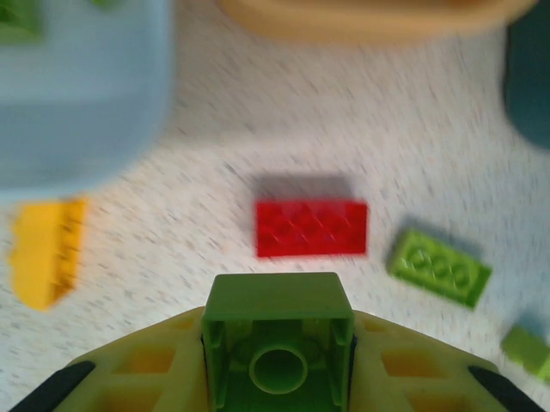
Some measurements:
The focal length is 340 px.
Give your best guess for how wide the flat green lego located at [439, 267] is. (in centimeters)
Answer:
Close to 3.2cm.
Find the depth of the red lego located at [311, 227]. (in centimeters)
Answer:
That's 18.5cm.
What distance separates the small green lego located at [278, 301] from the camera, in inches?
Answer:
Maybe 3.2in.
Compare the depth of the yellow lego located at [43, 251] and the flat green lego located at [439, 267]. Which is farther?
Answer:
Probably the flat green lego.
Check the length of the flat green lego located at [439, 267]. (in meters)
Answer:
Estimated 0.065m.
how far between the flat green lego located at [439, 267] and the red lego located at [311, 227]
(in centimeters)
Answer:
Around 9.1cm.
